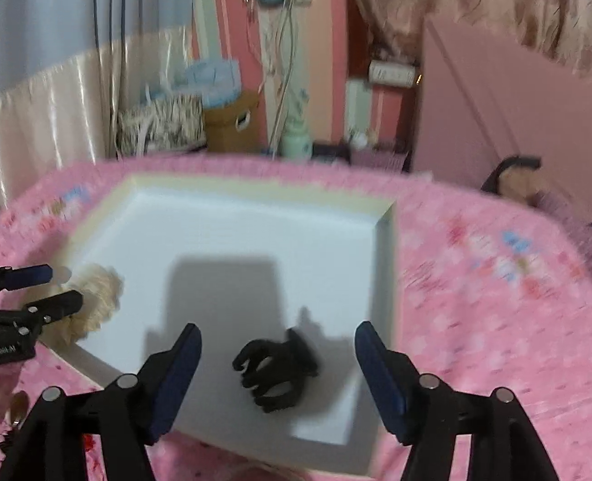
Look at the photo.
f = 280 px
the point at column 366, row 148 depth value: 34.7 in
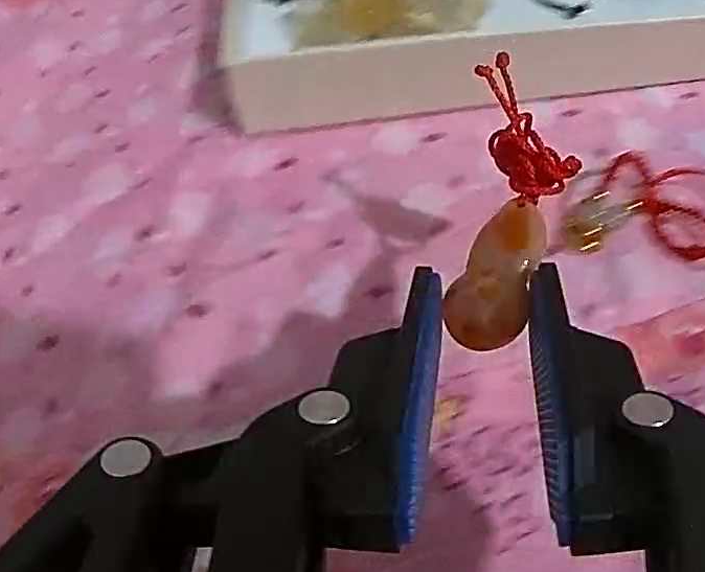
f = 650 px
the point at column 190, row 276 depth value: 7.6 in
